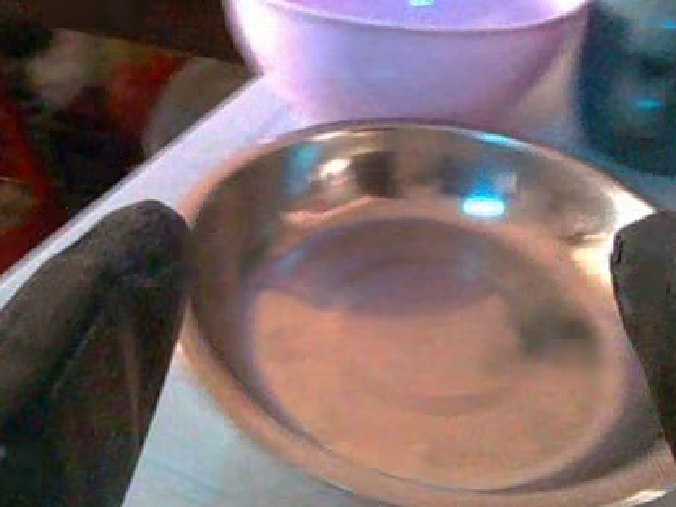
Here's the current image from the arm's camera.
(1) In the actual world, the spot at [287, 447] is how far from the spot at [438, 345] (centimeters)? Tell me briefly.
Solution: Just about 7.7 cm.
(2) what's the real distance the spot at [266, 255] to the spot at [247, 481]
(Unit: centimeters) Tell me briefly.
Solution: It's about 7.1 cm.
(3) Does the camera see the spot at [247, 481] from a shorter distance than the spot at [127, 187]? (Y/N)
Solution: Y
